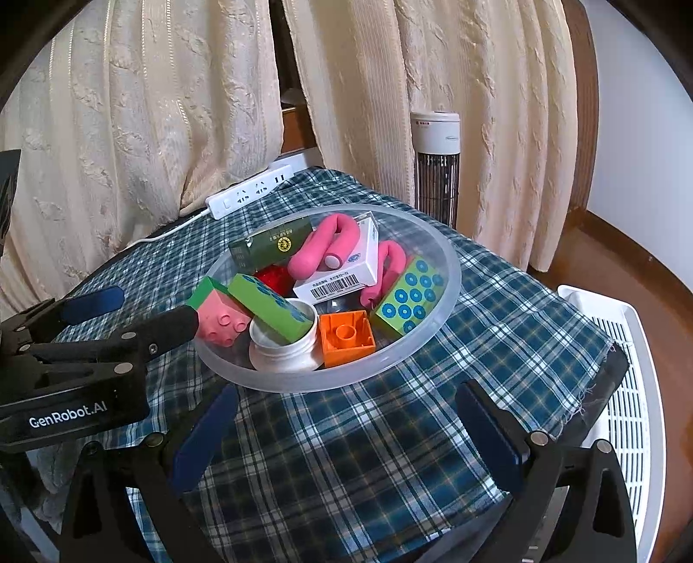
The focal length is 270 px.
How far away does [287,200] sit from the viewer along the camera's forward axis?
42.7 centimetres

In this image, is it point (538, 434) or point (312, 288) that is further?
point (312, 288)

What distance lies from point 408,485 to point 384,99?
57.6 cm

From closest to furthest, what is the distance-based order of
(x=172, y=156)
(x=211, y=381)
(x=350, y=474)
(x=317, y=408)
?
(x=350, y=474), (x=317, y=408), (x=211, y=381), (x=172, y=156)

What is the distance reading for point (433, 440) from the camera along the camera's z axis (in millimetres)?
127

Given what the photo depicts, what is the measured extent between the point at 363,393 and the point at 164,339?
11.6 centimetres

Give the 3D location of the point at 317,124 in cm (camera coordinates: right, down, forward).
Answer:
(-6.8, -39.6, 48.6)

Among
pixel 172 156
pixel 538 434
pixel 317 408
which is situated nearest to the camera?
pixel 538 434

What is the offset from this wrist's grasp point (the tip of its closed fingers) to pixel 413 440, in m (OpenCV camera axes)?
(0.034, 0.038, 0.000)

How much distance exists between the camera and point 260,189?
0.468 m

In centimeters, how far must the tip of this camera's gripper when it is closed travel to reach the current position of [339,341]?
3.9

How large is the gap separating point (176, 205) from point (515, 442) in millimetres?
609

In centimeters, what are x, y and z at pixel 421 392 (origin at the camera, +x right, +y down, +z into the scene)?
(4.5, 5.4, 15.4)

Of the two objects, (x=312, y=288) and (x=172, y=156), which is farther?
(x=172, y=156)

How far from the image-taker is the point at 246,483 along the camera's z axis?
12.2 cm

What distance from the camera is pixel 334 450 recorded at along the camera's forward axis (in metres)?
0.133

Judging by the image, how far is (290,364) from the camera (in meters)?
0.173

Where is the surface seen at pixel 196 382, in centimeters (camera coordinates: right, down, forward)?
(-12.1, 6.2, 18.2)

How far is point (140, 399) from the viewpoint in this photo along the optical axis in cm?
6.2

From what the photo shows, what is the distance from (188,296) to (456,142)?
60.0 cm

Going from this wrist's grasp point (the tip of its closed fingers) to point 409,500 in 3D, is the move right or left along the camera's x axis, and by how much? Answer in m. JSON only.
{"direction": "right", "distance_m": 0.030}

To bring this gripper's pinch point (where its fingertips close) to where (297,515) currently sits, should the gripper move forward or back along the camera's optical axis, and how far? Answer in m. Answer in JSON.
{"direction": "back", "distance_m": 0.022}

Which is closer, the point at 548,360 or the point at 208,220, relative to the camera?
the point at 548,360

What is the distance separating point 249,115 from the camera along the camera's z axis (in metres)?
0.348

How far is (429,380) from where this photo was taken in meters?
0.158

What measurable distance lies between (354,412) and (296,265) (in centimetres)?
10.0

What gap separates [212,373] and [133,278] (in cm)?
32.5
